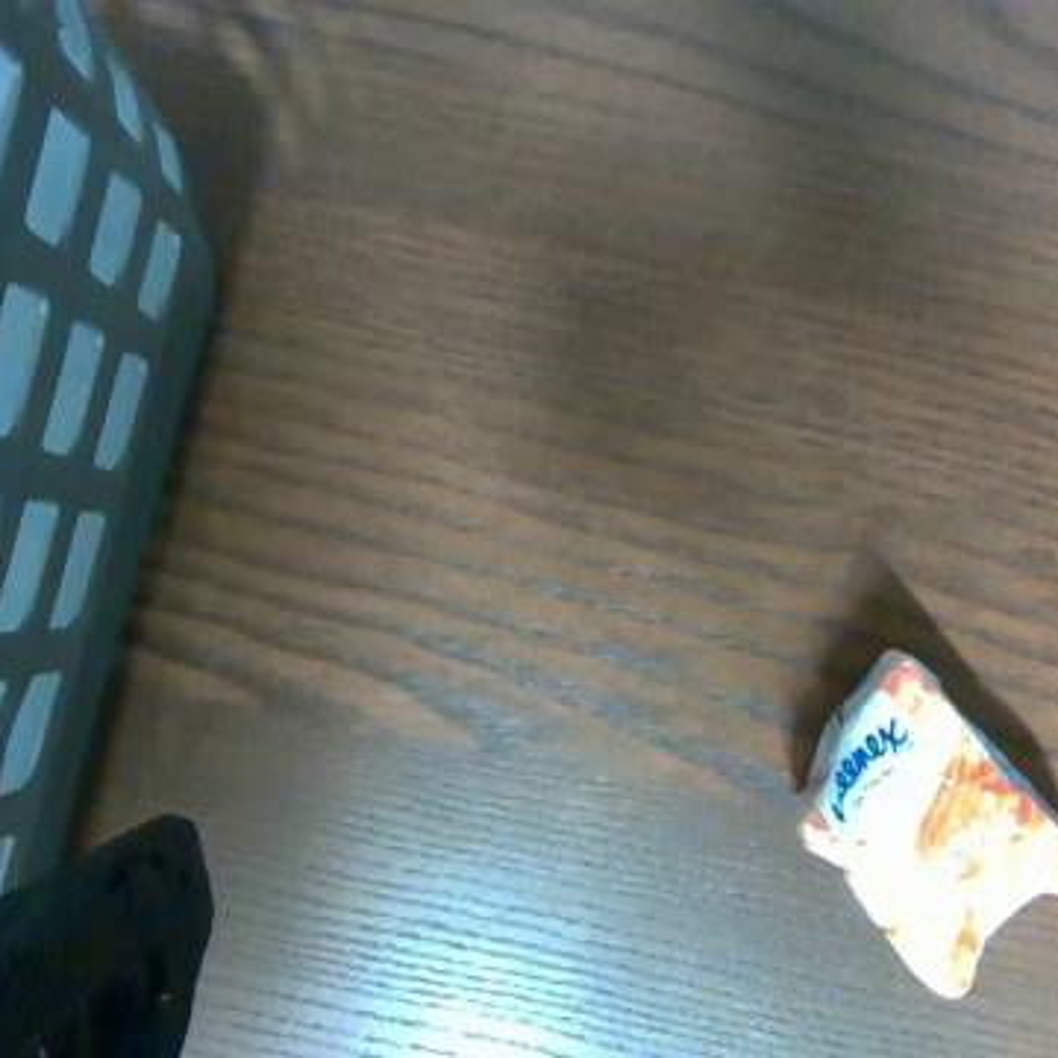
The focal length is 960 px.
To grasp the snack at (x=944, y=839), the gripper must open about 60 mm.
